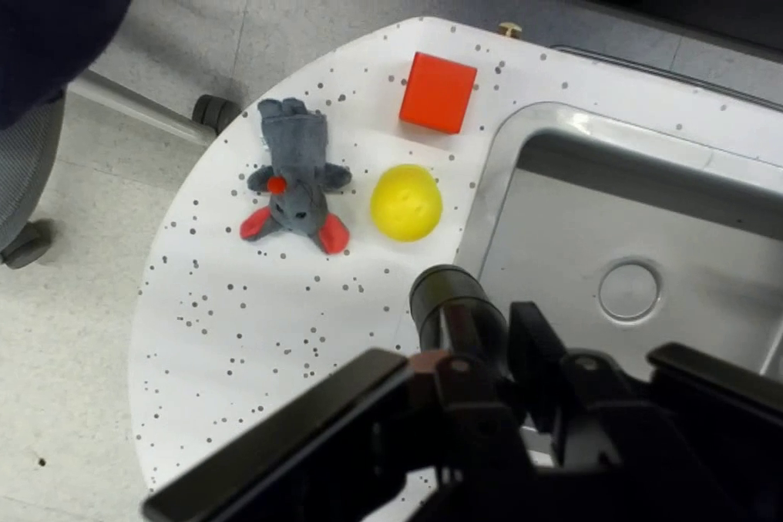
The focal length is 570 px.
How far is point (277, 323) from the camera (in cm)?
30.5
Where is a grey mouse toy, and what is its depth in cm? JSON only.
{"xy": [297, 176], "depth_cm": 25.0}
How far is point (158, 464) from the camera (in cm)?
32.1
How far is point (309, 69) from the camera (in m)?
0.278
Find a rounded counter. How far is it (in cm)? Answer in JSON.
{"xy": [241, 332], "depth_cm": 30.6}
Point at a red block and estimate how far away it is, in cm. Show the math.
Pixel: (438, 93)
Edge pixels: (428, 128), (447, 59)
Apparent size = √((447 - 428)² + (128 - 59)²) = 72 px
Actual size ≈ 3.1 cm
Depth = focal length × actual size / apparent size = 570 × 3.1 / 72 = 24.5 cm
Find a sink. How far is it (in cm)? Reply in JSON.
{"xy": [626, 129], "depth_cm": 27.9}
